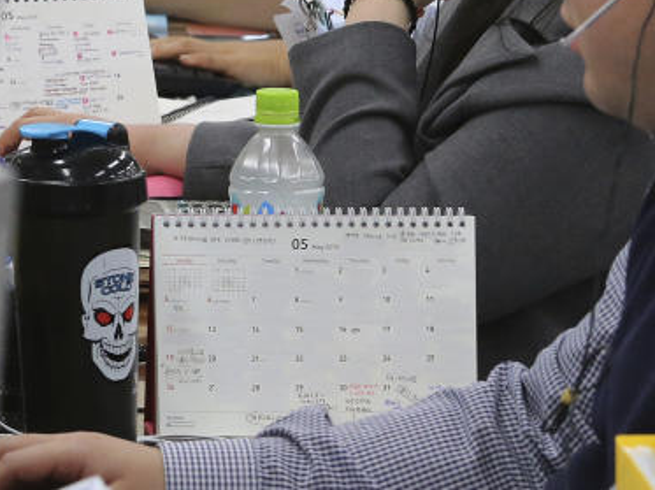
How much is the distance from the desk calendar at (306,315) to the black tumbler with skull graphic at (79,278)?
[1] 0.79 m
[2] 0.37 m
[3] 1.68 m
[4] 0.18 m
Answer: [4]
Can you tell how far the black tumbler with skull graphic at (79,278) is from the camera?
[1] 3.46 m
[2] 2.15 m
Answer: [2]
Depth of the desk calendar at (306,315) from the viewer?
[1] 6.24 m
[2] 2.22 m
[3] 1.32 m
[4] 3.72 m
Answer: [2]
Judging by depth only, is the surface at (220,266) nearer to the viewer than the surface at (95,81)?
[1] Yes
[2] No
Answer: [1]
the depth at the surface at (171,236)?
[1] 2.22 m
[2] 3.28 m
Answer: [1]
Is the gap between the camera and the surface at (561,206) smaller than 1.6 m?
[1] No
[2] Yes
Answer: [1]
